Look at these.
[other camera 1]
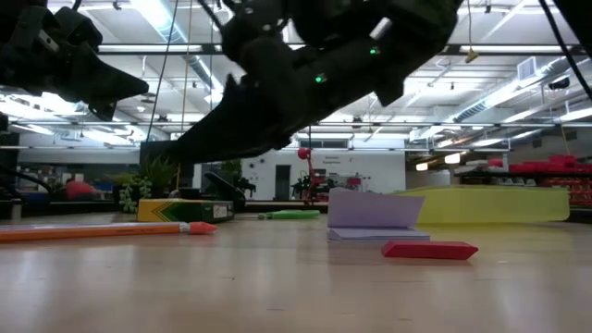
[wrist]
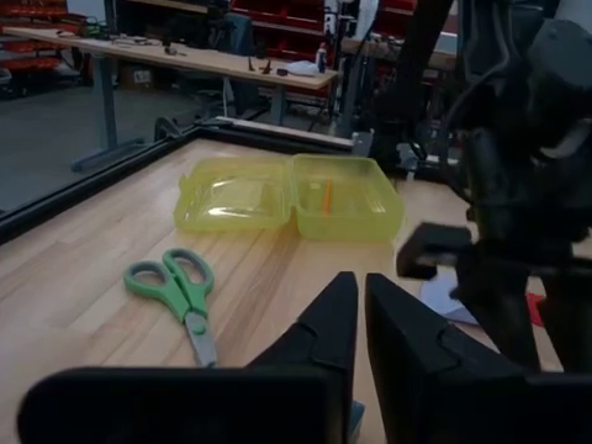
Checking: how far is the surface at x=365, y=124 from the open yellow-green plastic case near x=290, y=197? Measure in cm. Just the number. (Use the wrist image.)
29.9
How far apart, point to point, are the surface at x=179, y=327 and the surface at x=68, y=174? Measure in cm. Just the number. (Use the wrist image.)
257.4
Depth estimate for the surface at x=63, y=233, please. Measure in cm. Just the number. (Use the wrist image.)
46.0
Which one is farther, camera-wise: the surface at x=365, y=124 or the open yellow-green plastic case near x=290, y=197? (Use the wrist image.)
surface at x=365, y=124
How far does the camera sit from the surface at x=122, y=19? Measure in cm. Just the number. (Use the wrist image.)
365.9
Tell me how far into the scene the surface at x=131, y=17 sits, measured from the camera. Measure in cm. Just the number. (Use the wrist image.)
364.7
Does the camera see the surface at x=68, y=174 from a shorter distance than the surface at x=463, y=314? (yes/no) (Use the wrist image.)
No.
